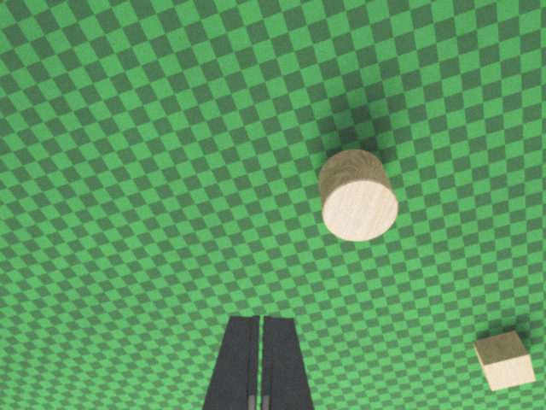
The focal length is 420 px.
Checking the cylinder at [357, 196] against the block at [504, 360], the one with less depth is the cylinder.
Point [453, 109] has a depth from the camera of 25 cm.
From where the picture was taken, point [508, 10] is about 22 cm away.
Point [421, 266] is at a depth of 32 cm.
Of point [428, 409] and point [518, 235], the one sitting further away is point [428, 409].
Point [142, 156] and point [387, 336] differ in depth, and the closer of them is point [142, 156].
